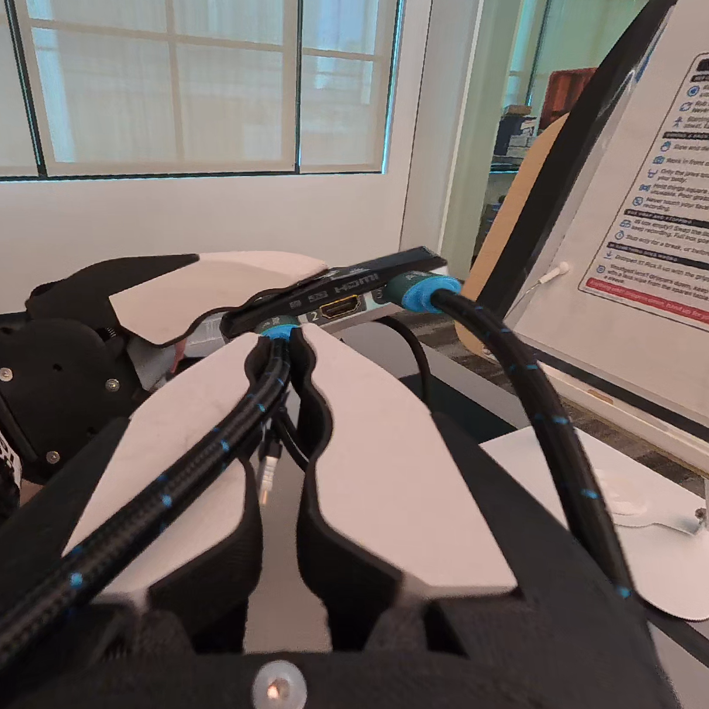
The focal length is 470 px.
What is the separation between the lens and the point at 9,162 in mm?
2191

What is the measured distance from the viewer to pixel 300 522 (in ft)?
0.266

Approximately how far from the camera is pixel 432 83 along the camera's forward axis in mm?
3322

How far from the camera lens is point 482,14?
10.530 ft

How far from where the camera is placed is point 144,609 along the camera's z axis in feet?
0.191

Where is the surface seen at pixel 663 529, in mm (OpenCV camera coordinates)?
(267, 158, 468)

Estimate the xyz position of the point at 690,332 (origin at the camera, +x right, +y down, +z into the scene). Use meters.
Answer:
(0.224, -0.014, 0.366)

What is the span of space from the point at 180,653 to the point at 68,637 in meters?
0.015

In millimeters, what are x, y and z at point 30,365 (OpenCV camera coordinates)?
(-133, 5, 172)

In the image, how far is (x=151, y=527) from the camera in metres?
0.066

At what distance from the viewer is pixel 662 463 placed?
1.652 metres

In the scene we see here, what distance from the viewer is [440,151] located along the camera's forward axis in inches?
133.17

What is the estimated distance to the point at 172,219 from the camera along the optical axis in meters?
2.739
